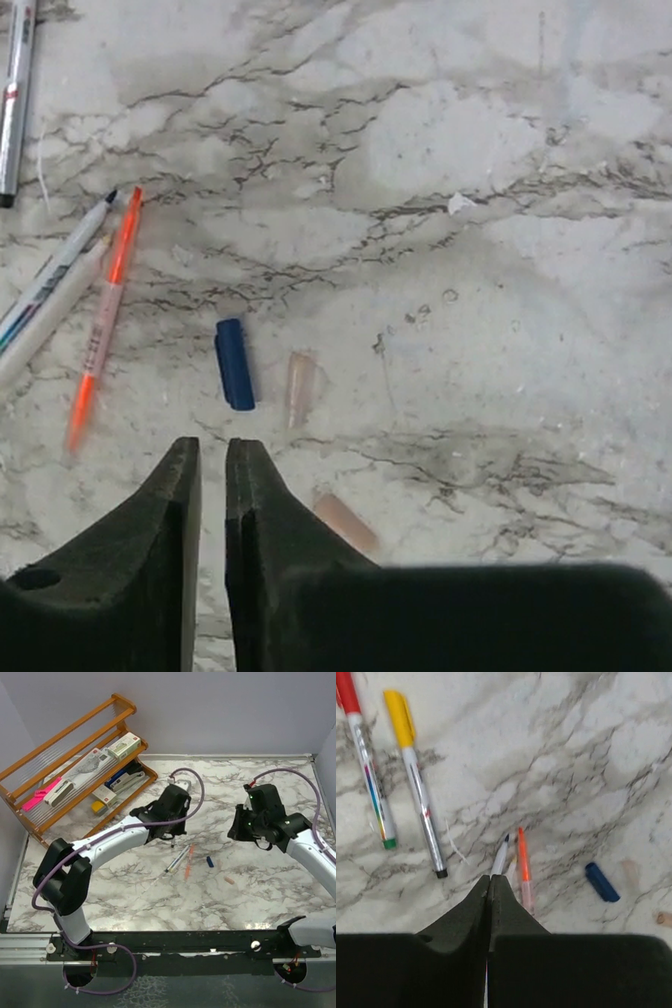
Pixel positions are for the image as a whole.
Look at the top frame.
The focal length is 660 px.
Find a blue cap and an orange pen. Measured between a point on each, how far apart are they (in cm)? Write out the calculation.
Blue cap: at (236, 365), depth ~ 29.9 cm
Orange pen: at (101, 325), depth ~ 31.4 cm
Gap in the image plane ~ 6.7 cm
Depth gap = 31.4 - 29.9 = 1.5 cm
Straight-line distance = sqrt(gap in the image plane**2 + depth gap**2) = sqrt(6.7**2 + 1.5**2) = 6.9 cm
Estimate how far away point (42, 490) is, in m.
0.357
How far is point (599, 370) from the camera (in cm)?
26.2
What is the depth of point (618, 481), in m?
0.268
